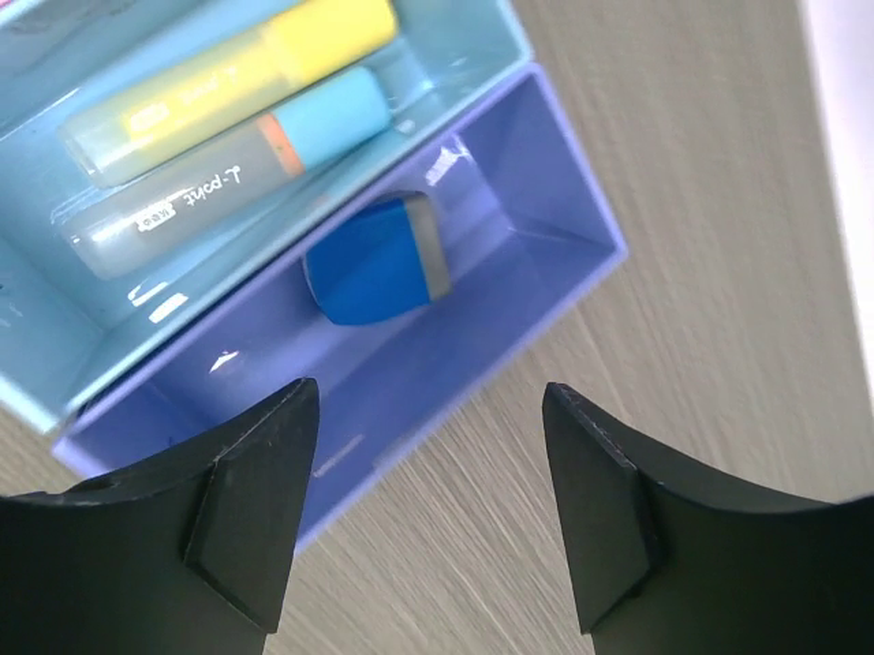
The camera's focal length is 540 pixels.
my fingertips and the purple bin @ (x=529, y=232): how far apart, in cm?
About 11.3 cm
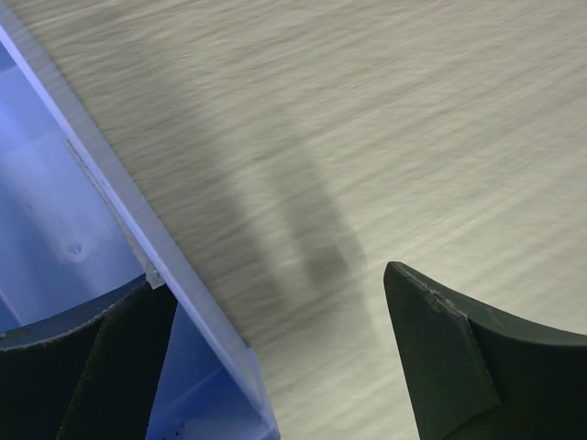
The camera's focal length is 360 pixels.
my fingertips and the end light blue bin @ (x=64, y=247): how far apart, in cm?
About 9.8 cm
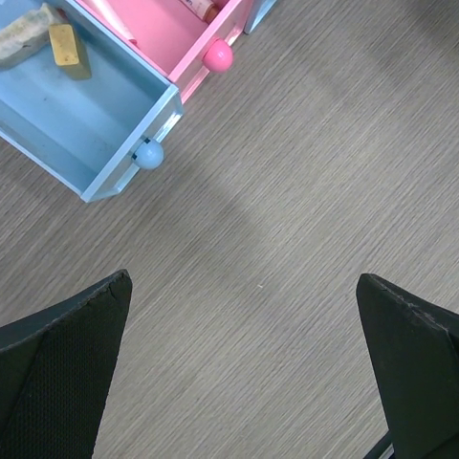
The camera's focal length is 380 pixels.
my fingertips and the light blue bin @ (x=88, y=131): how far apart, in cm?
About 17.0 cm
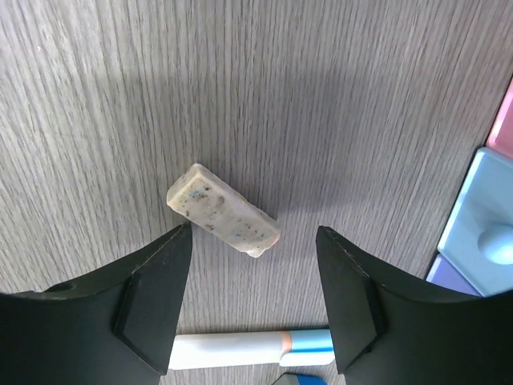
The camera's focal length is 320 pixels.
my fingertips and the blue block @ (x=478, y=224): how far apart, in cm?
About 12.5 cm
